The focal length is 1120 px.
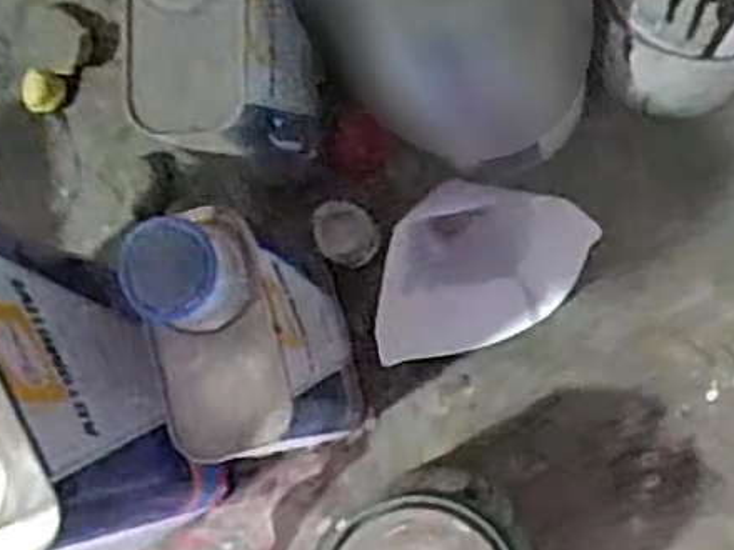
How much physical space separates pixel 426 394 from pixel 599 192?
6.42 inches

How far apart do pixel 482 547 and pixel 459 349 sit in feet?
0.572

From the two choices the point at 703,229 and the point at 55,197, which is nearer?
the point at 703,229

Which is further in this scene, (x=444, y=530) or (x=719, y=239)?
(x=719, y=239)

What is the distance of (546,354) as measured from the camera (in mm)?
675

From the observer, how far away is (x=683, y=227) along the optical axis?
666mm

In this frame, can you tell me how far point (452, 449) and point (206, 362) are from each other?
0.210 meters

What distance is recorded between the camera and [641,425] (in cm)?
66.2

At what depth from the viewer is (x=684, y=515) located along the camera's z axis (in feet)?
2.149

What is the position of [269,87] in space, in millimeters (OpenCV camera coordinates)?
(-49, -94, 570)

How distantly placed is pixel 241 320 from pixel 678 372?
0.278m

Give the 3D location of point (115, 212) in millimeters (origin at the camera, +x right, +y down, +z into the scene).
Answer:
(-160, -40, 732)

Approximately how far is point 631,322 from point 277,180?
228 millimetres

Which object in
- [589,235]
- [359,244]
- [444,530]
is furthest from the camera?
[359,244]

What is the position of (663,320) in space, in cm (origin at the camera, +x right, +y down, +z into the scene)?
(17.7, 2.7, 66.4)

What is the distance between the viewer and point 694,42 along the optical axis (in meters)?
0.515

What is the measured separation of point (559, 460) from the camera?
67.1cm

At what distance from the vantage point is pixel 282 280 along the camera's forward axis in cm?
56.6

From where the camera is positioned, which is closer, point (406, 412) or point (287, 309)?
point (287, 309)

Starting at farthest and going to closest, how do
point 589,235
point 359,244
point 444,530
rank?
1. point 359,244
2. point 589,235
3. point 444,530

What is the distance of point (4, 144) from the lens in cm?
75.8

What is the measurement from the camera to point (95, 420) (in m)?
0.522

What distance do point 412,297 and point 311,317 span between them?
3.42 inches
